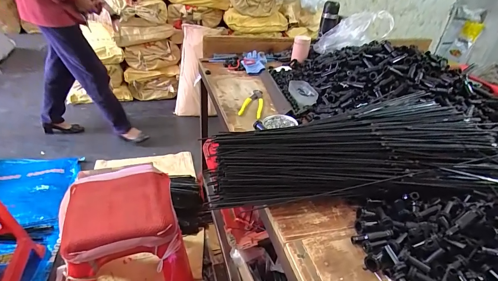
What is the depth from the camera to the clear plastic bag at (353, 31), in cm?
109.9
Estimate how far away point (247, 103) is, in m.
0.869
